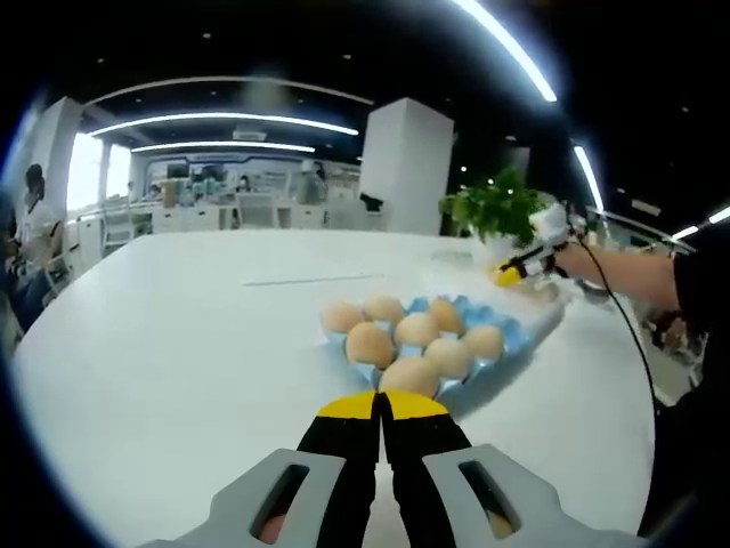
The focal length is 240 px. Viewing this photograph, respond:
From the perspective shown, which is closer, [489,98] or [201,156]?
[489,98]

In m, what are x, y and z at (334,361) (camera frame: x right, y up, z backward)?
(-0.040, -0.081, -0.224)

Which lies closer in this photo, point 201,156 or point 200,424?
point 200,424

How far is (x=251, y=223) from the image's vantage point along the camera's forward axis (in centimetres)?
194.2

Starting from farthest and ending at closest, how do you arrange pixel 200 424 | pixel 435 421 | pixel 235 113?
pixel 235 113 → pixel 200 424 → pixel 435 421

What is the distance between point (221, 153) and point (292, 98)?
2.031 metres

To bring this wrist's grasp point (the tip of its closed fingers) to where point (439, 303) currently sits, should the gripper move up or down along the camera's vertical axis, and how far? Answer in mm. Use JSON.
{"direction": "up", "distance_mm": 24}

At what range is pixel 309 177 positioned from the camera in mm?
3147

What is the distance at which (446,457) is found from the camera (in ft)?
0.180

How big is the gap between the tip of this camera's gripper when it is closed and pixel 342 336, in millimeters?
88

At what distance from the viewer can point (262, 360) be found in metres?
0.204

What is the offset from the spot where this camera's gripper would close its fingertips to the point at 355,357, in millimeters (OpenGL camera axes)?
(-13, -11, -56)

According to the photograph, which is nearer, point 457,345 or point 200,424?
point 200,424

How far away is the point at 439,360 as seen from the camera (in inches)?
6.71

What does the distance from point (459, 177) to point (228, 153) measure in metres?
4.594

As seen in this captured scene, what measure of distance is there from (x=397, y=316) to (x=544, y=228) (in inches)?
13.36

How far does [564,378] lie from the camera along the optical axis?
0.211m

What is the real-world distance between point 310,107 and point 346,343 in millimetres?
4684

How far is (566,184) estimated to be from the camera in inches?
102.07

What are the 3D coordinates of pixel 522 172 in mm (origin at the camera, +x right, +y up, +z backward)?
(1207, 862, -1587)

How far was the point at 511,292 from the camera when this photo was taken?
0.420 metres

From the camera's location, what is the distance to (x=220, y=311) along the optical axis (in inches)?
10.59

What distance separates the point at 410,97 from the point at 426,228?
2.030 meters

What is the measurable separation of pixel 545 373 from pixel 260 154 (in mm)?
5525

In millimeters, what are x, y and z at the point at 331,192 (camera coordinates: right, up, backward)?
(-708, 1362, -3646)

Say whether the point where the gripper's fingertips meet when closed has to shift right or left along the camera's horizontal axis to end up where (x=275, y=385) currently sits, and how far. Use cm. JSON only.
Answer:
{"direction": "left", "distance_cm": 8.2}

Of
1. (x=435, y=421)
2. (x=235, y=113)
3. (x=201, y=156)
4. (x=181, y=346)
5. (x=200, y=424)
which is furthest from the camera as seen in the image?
(x=201, y=156)
